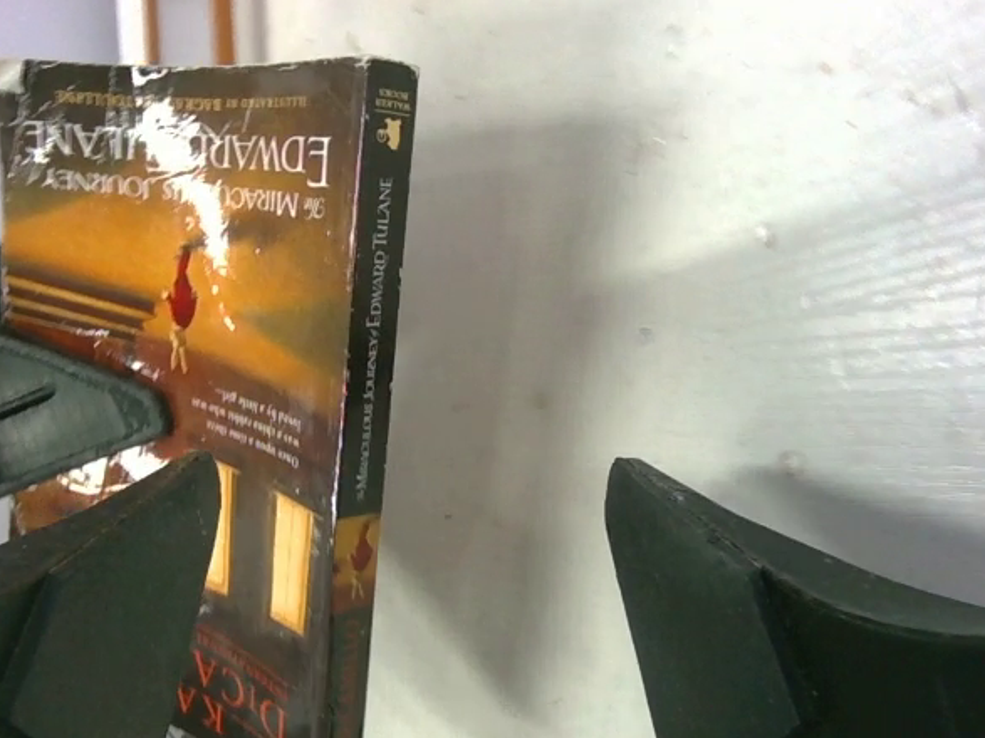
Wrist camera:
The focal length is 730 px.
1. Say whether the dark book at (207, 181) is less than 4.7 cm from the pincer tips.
No.
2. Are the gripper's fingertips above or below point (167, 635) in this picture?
Above.
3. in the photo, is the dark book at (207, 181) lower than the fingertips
No.
